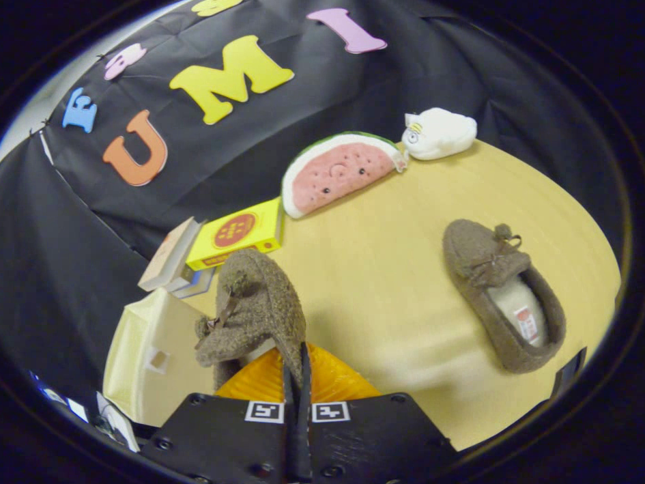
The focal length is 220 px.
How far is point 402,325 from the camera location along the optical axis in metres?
0.241

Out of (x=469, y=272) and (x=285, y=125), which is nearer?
(x=469, y=272)

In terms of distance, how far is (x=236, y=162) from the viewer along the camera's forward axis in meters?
0.700

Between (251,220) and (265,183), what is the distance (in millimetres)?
315

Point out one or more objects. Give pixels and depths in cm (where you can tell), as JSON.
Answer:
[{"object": "white plush", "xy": [440, 134], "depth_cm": 38.2}, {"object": "yellow box", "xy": [237, 233], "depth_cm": 50.4}, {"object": "watermelon-slice plush", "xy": [336, 171], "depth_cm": 45.7}, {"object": "fuzzy brown shoe", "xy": [254, 308]}, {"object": "light wooden table", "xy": [380, 284], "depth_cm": 30.4}]

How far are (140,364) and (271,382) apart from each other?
232 mm

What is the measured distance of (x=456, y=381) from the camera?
0.151 meters

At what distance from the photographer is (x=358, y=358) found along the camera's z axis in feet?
0.760

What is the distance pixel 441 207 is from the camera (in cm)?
35.8

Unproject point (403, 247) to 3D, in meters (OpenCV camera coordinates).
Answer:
(0.130, 0.009, 0.335)

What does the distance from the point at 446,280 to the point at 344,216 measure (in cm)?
27.4

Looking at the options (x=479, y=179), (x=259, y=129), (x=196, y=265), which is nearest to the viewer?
(x=479, y=179)

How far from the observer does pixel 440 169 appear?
442 mm

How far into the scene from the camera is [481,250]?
198 mm

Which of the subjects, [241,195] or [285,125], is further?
[241,195]

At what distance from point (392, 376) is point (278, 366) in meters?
0.167

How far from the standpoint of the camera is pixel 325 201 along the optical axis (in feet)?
1.657

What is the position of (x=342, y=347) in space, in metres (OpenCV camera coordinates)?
(0.029, 0.155, 0.253)
